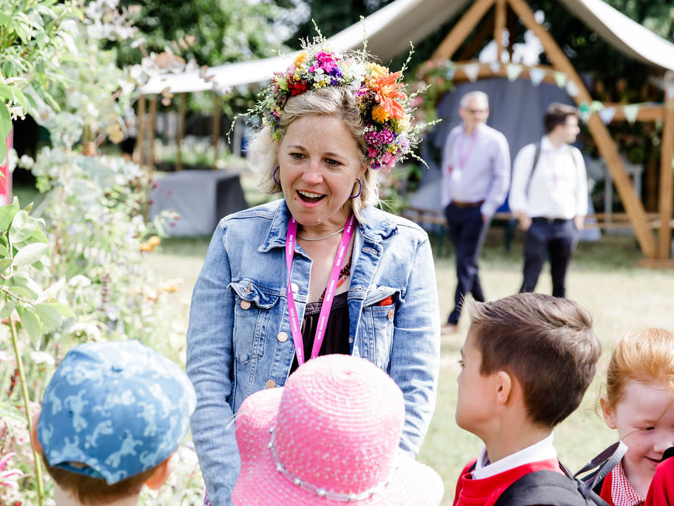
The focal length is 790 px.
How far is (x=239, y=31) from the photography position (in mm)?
21564

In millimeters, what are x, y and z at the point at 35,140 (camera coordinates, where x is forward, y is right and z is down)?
(24375, -9409, -3505)

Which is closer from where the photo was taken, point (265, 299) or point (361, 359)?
point (361, 359)

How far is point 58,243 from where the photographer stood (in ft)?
11.4

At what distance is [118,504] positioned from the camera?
1.34m

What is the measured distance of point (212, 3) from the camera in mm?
20884

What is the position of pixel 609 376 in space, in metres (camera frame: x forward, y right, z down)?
(2.29, 0.79, 0.36)

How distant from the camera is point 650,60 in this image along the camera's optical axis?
9.95 m

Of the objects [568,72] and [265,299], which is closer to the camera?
[265,299]

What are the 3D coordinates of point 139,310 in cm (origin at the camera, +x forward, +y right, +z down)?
(379, -96, 28)

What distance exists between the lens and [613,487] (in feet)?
7.11

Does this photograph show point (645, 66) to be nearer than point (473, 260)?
No

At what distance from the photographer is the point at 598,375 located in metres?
5.11

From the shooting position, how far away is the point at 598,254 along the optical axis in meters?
12.1

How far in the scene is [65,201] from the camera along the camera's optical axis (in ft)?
11.7

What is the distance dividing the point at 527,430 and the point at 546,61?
1687 cm

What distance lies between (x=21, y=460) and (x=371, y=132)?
178cm

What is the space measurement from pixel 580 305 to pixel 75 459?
1118 millimetres

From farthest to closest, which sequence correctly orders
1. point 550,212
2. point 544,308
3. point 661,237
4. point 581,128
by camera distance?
1. point 581,128
2. point 661,237
3. point 550,212
4. point 544,308

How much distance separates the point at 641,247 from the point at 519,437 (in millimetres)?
10517

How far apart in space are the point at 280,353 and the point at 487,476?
1.90 feet

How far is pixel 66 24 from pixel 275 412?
1.48 meters

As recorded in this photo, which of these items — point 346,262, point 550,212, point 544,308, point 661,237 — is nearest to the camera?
point 544,308
